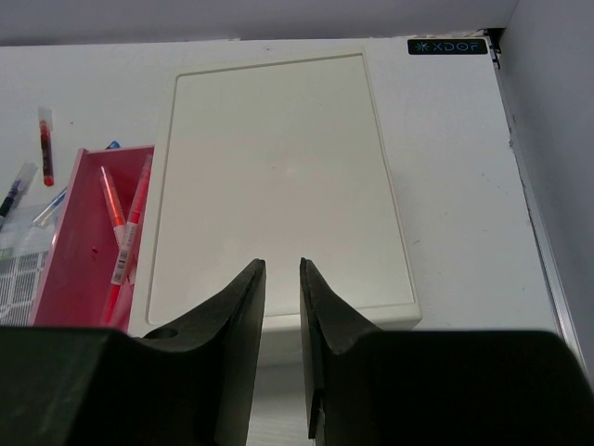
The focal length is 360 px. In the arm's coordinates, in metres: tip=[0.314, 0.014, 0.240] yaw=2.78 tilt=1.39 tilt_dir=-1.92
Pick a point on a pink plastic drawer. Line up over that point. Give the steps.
Pink plastic drawer: at (72, 290)
Spot straight below the gripper: (297, 313)
Gap right in the image ~ -0.170 m
Gap up in the image ~ 0.030 m
Image right, in the arm's axes = (cos(yaw), sin(yaw)) = (cos(2.78), sin(2.78)) = (-0.935, 0.354)
Image up, in the arm's axes = (-sin(yaw), cos(yaw)) = (-0.354, -0.935)
Move = gap right * image right + gap up * image up = -0.170 * (-0.935, 0.354) + 0.030 * (-0.354, -0.935) = (0.148, -0.088) m
Goal = tip + move = (0.314, 0.014) + (0.148, -0.088) = (0.462, -0.074) m
Distance to move = sqrt(0.148**2 + (-0.088)**2) = 0.172 m
Already lined up (within 0.02 m)? 0.172 >= 0.02, so no
